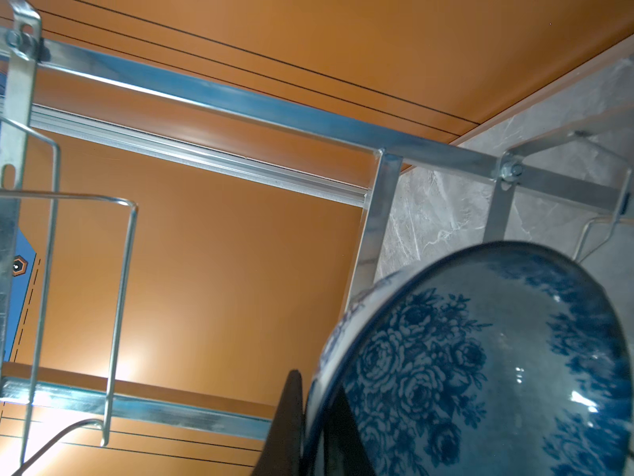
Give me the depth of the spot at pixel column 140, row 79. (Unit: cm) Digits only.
12.6
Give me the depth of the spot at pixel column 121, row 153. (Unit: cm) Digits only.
66.3
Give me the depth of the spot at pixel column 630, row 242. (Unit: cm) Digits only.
14.7
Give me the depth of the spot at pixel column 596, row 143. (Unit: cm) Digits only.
17.3
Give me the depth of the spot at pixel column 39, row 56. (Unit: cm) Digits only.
12.3
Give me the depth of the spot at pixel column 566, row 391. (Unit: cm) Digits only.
10.9
